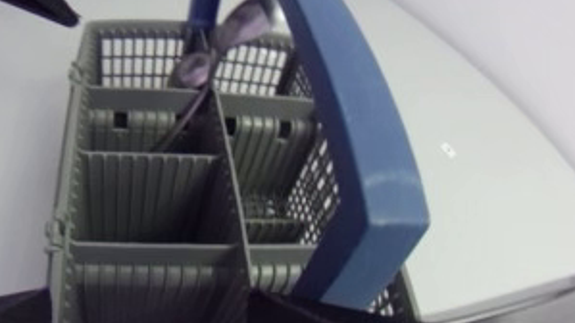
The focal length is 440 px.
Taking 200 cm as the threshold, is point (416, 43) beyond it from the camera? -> No.
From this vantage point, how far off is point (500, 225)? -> 43.1 cm.
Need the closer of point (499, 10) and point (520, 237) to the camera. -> Point (520, 237).
